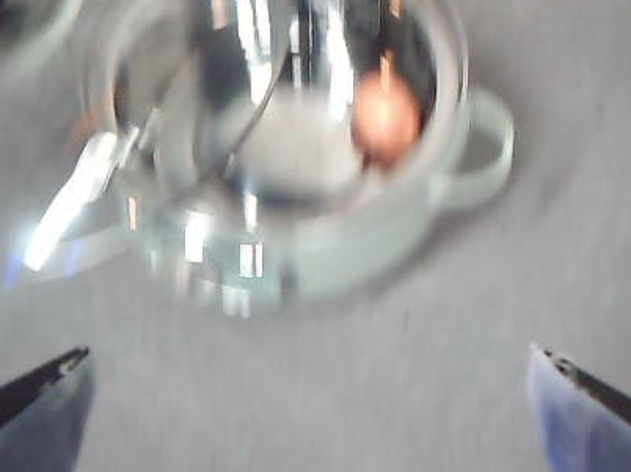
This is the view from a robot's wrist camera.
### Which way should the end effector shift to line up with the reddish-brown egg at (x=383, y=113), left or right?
right

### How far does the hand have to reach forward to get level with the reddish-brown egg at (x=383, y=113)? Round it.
37 centimeters

